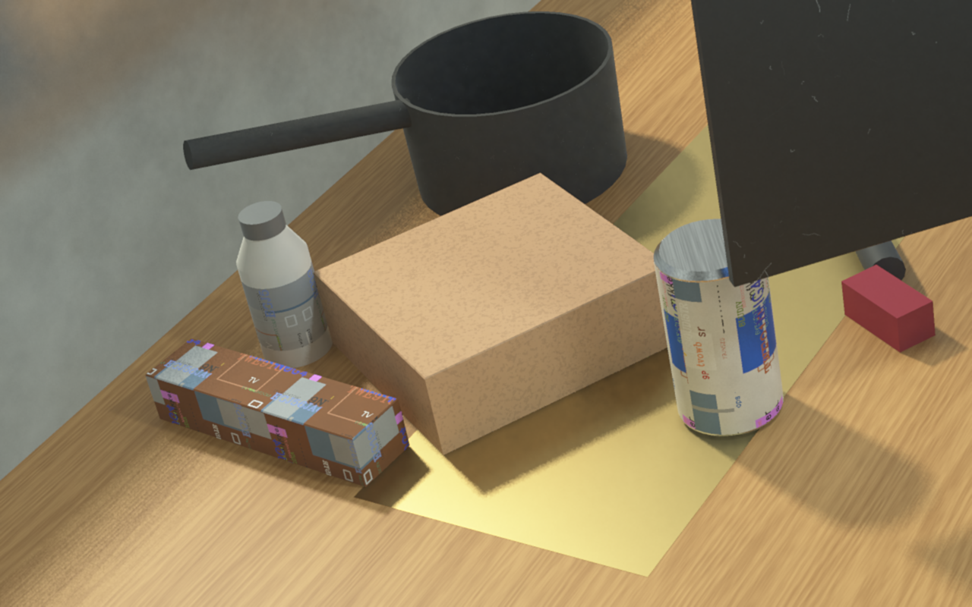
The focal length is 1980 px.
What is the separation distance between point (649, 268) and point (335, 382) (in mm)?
216

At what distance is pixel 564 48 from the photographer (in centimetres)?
156.5

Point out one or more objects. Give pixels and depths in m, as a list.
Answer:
- bottle (281, 288): 1.337 m
- can (717, 335): 1.172 m

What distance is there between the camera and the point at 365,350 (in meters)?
1.318

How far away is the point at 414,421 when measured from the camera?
50.49 inches

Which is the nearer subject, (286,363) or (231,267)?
(286,363)

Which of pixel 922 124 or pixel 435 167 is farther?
pixel 435 167

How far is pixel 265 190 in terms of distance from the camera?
5.900 feet

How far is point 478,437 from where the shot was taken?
126.2 centimetres

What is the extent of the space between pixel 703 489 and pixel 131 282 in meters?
0.660

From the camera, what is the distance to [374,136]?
6.328ft

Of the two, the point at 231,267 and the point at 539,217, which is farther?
the point at 231,267

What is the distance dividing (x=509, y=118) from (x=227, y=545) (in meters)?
0.393

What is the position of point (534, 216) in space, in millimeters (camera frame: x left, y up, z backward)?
(-33, 60, -1363)

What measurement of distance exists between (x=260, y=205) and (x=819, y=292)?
1.252 ft

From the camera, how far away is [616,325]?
1280 millimetres

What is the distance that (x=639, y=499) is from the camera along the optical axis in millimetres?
1183

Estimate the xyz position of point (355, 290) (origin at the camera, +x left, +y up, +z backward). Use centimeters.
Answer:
(8.8, 0.8, -132.4)
